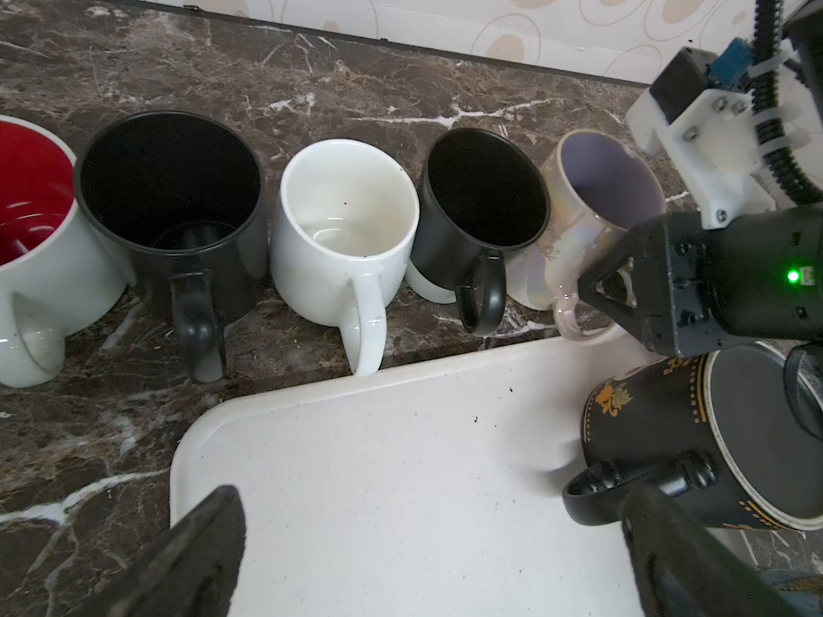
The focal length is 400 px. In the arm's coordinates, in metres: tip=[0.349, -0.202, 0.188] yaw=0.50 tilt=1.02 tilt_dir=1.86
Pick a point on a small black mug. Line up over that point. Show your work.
Small black mug: at (484, 199)
Where the gripper would land: (338, 525)
Offset right in the picture: about 0.081 m
Offset up in the picture: about 0.204 m
Picture right, in the arm's axes = (cos(yaw), sin(yaw)) = (cos(0.50), sin(0.50)) = (0.878, 0.479)
Picture up, in the arm's axes = (-sin(yaw), cos(yaw)) = (-0.479, 0.878)
Move = offset right * picture right + offset up * picture up = 0.081 * (0.878, 0.479) + 0.204 * (-0.479, 0.878) = (-0.027, 0.218) m
Target = tip + move = (0.349, -0.202) + (-0.027, 0.218) = (0.322, 0.016) m
Distance to move = sqrt((-0.027)^2 + 0.218^2) = 0.220 m
Lined up already (within 0.02 m)? 0.220 >= 0.02, so no
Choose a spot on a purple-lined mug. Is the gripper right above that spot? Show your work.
Purple-lined mug: at (604, 189)
Where the gripper would land: (338, 525)
Offset right in the picture: about 0.172 m
Offset up in the picture: about 0.214 m
Picture right, in the arm's axes = (cos(yaw), sin(yaw)) = (cos(0.50), sin(0.50)) = (0.878, 0.479)
Picture up, in the arm's axes = (-sin(yaw), cos(yaw)) = (-0.479, 0.878)
Move = offset right * picture right + offset up * picture up = 0.172 * (0.878, 0.479) + 0.214 * (-0.479, 0.878) = (0.049, 0.270) m
Target = tip + move = (0.349, -0.202) + (0.049, 0.270) = (0.398, 0.068) m
Distance to move = sqrt(0.049^2 + 0.270^2) = 0.274 m
Lined up (within 0.02 m)? 0.274 >= 0.02, so no
